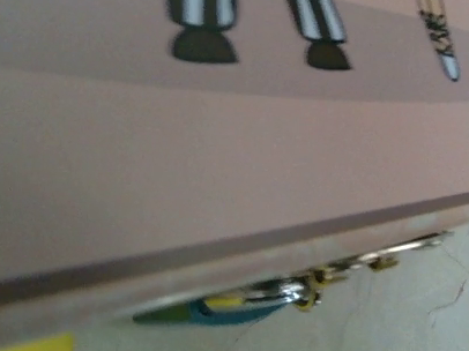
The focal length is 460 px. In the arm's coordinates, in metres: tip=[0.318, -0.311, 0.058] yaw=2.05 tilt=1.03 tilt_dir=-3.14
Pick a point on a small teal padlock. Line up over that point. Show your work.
Small teal padlock: at (198, 313)
Spot straight below the gripper: (212, 332)
Offset right in the image ≈ -0.005 m
Offset up in the image ≈ 0.005 m
Image right, in the arm's axes = (cos(yaw), sin(yaw)) = (cos(2.05), sin(2.05)) = (-0.461, 0.887)
Image up, in the arm's axes = (-sin(yaw), cos(yaw)) = (-0.887, -0.461)
Move = offset right × image right + offset up × image up = -0.005 × (-0.461, 0.887) + 0.005 × (-0.887, -0.461) = (-0.002, -0.007) m
New position = tip + move = (0.318, -0.311) + (-0.002, -0.007) = (0.316, -0.318) m
Distance to move = √((-0.002)² + (-0.007)²) = 0.007 m
Lined up before moving (within 0.02 m)? 0.007 < 0.02, so yes
